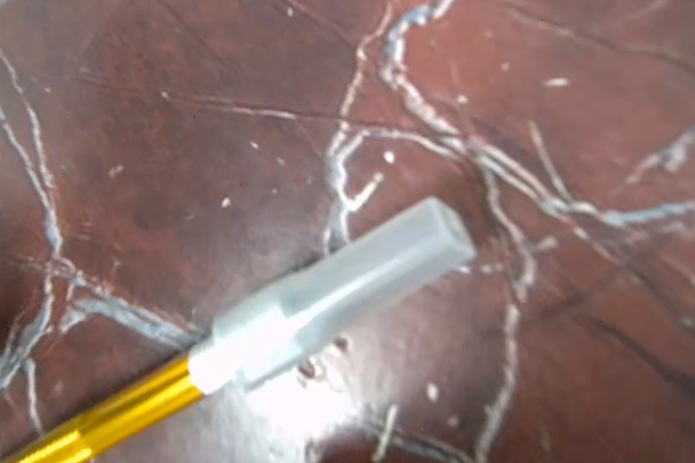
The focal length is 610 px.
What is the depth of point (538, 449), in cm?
8.7
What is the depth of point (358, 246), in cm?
9.3
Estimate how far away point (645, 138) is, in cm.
8.1
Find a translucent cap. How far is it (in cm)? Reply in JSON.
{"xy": [304, 308], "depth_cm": 9.3}
